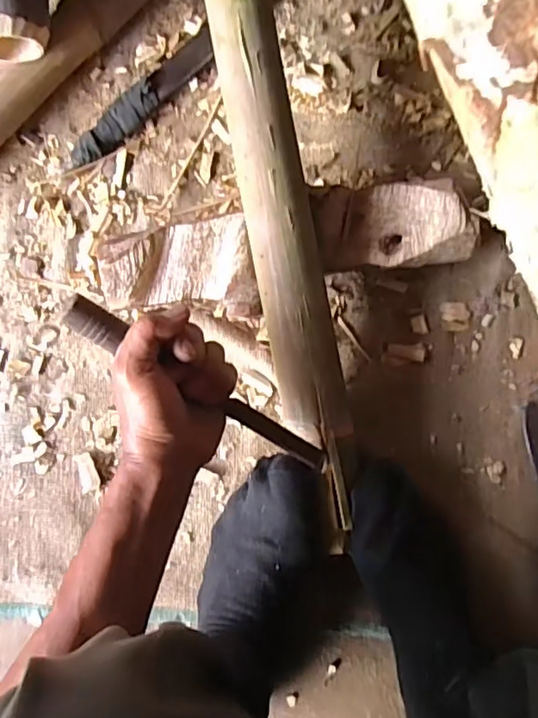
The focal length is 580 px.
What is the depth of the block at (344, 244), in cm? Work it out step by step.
Opposite edges: (102, 295), (469, 210)
Physical size: about 34.0 cm
Size in the image = sqrt((469 - 102)^2 + (295 - 210)^2) = 377 px
Depth = focal length * physical size / size in the image = 580 * 34.0 / 377 = 52.3 cm
